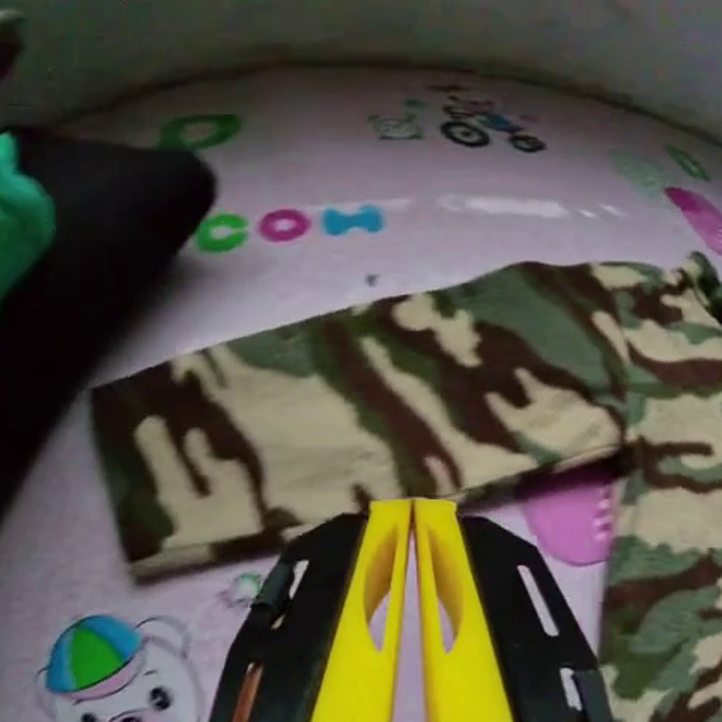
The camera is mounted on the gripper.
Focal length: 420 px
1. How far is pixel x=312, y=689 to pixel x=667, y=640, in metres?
That's roughly 0.258 metres.
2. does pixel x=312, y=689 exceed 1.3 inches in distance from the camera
yes
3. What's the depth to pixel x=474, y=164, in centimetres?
About 40.5 centimetres from the camera.
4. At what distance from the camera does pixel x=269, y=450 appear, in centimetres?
Roughly 22.8 centimetres.
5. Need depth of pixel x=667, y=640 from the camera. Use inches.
That's 7.0 inches.
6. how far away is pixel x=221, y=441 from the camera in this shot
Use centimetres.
I'd estimate 23.0 centimetres.
